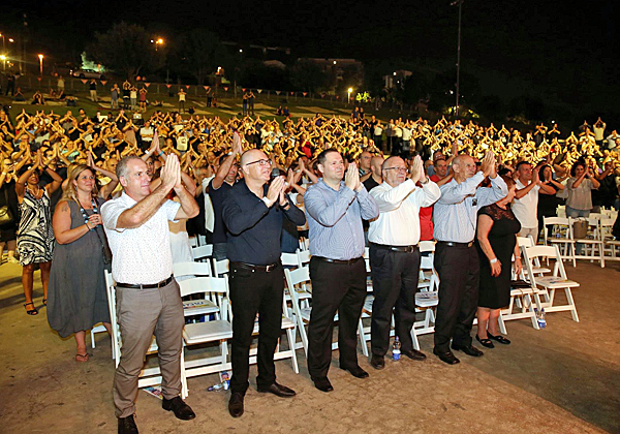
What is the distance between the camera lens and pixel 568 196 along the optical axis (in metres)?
10.2

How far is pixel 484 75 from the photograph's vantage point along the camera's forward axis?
7462 centimetres

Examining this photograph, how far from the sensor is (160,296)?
12.6 ft

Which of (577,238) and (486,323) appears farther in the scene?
(577,238)

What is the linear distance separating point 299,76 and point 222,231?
66.5 m

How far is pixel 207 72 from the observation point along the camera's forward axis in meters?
68.6

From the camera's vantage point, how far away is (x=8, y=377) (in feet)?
15.9

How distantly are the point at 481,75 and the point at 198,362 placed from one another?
7693 cm

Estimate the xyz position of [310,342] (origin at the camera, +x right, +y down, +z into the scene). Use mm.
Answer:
(5, 1109, 4742)

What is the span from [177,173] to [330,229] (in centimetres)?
165

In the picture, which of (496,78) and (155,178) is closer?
(155,178)

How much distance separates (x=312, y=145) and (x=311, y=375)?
13.0 m

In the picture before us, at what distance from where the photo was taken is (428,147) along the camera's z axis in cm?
2361

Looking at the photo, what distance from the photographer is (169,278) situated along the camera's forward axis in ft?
13.0

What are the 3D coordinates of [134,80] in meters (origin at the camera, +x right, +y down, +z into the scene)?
(-17.48, -13.66, 53.59)

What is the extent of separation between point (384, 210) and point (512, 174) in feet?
11.2

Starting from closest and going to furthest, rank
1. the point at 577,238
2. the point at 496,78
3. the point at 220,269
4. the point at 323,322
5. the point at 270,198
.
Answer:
the point at 270,198 < the point at 323,322 < the point at 220,269 < the point at 577,238 < the point at 496,78

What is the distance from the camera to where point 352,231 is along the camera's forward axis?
15.4ft

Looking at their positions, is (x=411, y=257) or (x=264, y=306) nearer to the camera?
(x=264, y=306)

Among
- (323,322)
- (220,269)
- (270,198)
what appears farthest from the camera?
(220,269)

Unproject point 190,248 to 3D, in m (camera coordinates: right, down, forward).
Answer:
(-1.36, 0.36, 6.13)

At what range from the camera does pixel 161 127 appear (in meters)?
16.2

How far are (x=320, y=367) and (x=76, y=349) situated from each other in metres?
2.65
